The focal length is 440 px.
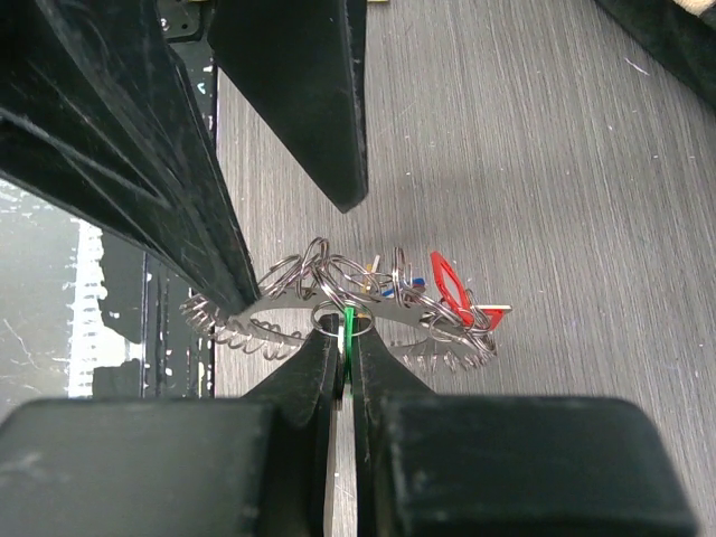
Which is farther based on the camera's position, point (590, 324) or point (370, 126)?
point (370, 126)

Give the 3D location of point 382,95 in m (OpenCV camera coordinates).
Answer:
(0.027, -0.161, 0.396)

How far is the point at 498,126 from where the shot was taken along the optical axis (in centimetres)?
37.8

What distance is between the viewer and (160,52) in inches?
3.10

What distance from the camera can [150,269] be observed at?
38.8 centimetres

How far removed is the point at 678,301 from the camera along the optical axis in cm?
33.4

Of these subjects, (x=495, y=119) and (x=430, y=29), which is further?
(x=430, y=29)

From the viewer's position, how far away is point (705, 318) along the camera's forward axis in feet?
1.08

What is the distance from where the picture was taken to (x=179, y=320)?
376 millimetres

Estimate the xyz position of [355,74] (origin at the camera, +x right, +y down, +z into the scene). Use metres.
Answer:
(0.001, -0.059, 0.129)

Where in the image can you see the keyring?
(280, 305)

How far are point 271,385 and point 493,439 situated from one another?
6.2 cm

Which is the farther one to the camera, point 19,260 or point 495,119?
point 19,260

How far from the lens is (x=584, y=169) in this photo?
0.36 meters

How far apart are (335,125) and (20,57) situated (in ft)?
0.25

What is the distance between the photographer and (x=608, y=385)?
1.077 feet

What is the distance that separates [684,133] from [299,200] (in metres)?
0.33

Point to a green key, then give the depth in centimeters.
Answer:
(348, 323), 12.6 centimeters

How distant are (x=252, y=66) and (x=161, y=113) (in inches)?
1.94
